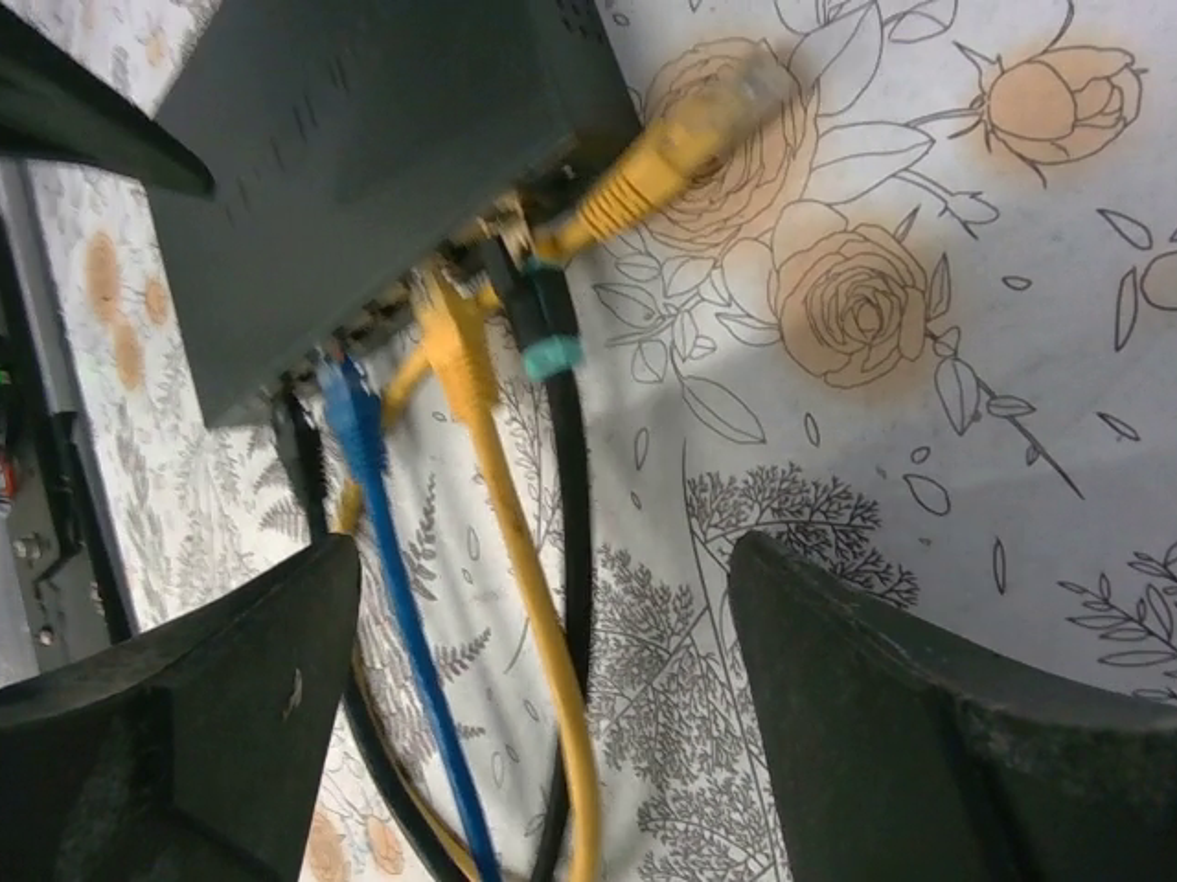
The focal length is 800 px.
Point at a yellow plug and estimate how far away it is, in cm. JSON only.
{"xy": [723, 111], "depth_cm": 13.8}
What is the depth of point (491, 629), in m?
0.20
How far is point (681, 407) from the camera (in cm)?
15.9
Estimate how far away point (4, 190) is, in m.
0.42
